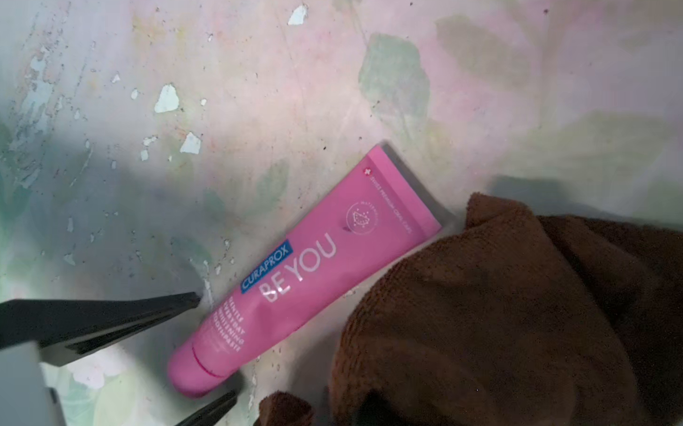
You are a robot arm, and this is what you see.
- Point (219, 317) to the brown cloth at pixel (515, 316), how far (cm)? Digits only.
= 13.9
- Point (301, 325) to point (523, 223), how far (cm)? Digits only.
= 11.0
- Point (60, 75) to point (302, 419), how far (cm)? Digits only.
= 31.1
- Point (367, 97) to point (179, 132), how far (cm)? Digits only.
= 12.6
- Which is farther from the spot the photo was taken from, the brown cloth at pixel (515, 316) or point (219, 317)?
= point (219, 317)
- depth from camera for point (179, 132)
Measure in cm. Digits only.
= 20.2
- which is deeper point (523, 223) or point (367, 97)
= point (367, 97)
- Find the distance between point (301, 325) and the camera. Measure in cm. Digits only.
= 16.1
